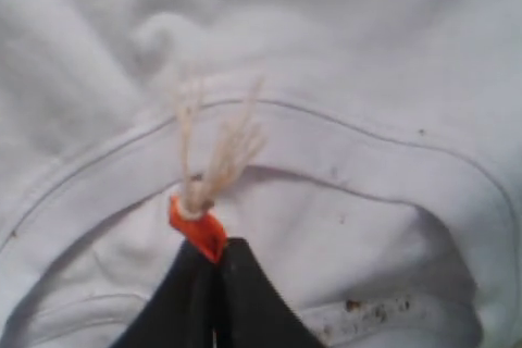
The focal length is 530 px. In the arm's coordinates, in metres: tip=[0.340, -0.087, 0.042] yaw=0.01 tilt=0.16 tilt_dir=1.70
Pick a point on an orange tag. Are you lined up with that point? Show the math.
Orange tag: at (206, 234)
Going straight down, the gripper lands at: (220, 196)
Error right in the image ≈ -0.003 m
Error up in the image ≈ 0.010 m (measured in the arm's xy plane; from this camera angle, the point appears below the landing spot)
Image right, in the arm's axes = (cos(yaw), sin(yaw)) = (cos(0.01), sin(0.01)) = (1.000, 0.010)
Image up, in the arm's axes = (-sin(yaw), cos(yaw)) = (-0.010, 1.000)
Move = error right * image right + error up * image up = -0.003 * (1.000, 0.010) + 0.010 * (-0.010, 1.000) = (-0.003, 0.010) m
Goal = tip + move = (0.340, -0.087) + (-0.003, 0.010) = (0.337, -0.077) m
Length of the move = sqrt((-0.003)^2 + 0.010^2) = 0.010 m
Lined up (within 0.02 m)? 0.010 < 0.02, so yes
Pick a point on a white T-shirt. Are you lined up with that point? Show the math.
White T-shirt: at (34, 23)
Going straight down, the gripper lands at: (220, 196)
Error right in the image ≈ -0.058 m
Error up in the image ≈ 0.056 m
Image right, in the arm's axes = (cos(yaw), sin(yaw)) = (cos(0.01), sin(0.01)) = (1.000, 0.010)
Image up, in the arm's axes = (-sin(yaw), cos(yaw)) = (-0.010, 1.000)
Move = error right * image right + error up * image up = -0.058 * (1.000, 0.010) + 0.056 * (-0.010, 1.000) = (-0.059, 0.055) m
Goal = tip + move = (0.340, -0.087) + (-0.059, 0.055) = (0.281, -0.032) m
Length of the move = sqrt((-0.059)^2 + 0.055^2) = 0.081 m
Lined up (within 0.02 m)? 0.081 >= 0.02, so no
